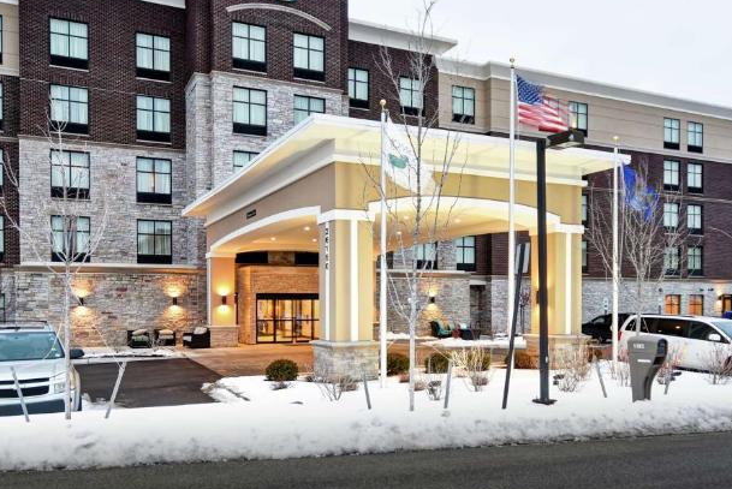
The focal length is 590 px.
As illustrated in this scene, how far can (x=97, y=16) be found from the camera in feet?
86.6

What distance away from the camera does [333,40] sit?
95.7 feet

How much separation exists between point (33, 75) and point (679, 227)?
3804 cm

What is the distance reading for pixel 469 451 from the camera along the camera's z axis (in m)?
7.68

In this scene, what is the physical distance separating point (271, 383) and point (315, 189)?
5.12m

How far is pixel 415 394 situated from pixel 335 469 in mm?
4990

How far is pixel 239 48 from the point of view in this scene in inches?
1057

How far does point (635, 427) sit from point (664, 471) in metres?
2.55

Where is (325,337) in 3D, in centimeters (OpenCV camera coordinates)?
(-104, 228, 1420)

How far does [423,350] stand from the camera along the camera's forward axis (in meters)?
21.5

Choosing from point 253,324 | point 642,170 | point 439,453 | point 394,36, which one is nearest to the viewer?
point 439,453

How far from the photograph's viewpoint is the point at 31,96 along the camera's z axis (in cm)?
2475

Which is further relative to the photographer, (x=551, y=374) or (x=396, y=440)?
(x=551, y=374)

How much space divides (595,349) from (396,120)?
1436cm

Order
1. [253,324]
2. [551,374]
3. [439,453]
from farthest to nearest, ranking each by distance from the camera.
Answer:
1. [253,324]
2. [551,374]
3. [439,453]

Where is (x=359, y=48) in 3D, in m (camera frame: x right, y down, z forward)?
(-0.48, -10.43, 32.19)

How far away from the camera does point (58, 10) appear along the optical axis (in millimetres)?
25587

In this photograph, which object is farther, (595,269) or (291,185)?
(595,269)

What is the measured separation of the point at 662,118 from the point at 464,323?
801 inches

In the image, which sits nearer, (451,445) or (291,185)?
(451,445)

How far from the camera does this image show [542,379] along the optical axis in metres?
10.4

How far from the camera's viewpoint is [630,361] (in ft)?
36.7

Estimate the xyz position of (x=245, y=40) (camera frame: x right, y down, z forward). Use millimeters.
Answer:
(-5614, -9348, 26996)
